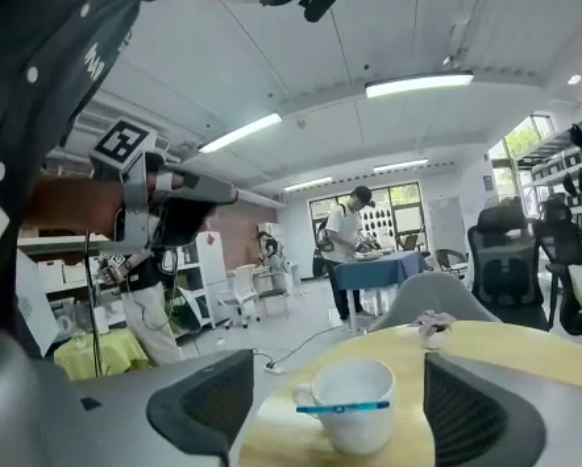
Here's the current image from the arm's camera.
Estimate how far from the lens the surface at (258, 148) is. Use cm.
364.6

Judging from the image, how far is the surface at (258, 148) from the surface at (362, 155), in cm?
211.6

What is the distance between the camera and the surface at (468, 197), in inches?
160.0

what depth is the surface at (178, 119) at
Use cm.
249.7

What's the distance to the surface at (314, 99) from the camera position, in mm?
2290

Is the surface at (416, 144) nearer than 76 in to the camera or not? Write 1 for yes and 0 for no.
0

